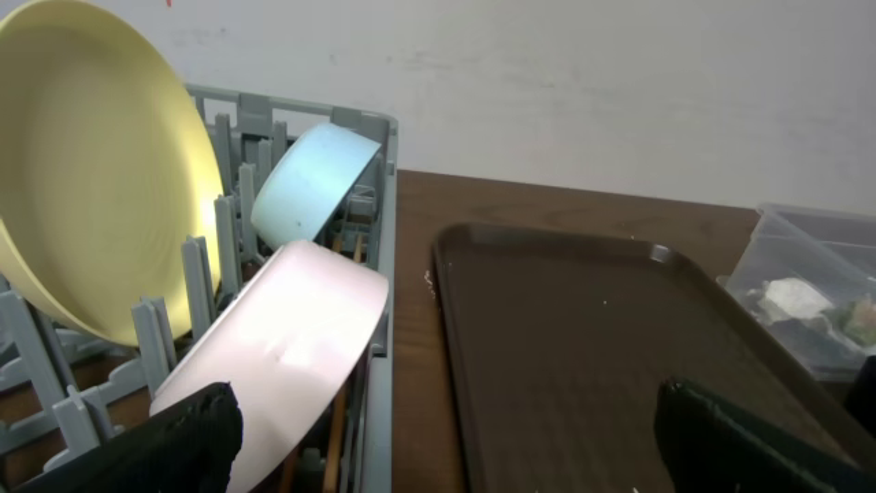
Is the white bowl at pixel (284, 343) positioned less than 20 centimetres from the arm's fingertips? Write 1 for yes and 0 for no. 1
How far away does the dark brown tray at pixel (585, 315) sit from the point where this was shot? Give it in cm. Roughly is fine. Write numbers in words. Forty centimetres
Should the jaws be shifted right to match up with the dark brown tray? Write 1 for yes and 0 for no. 1
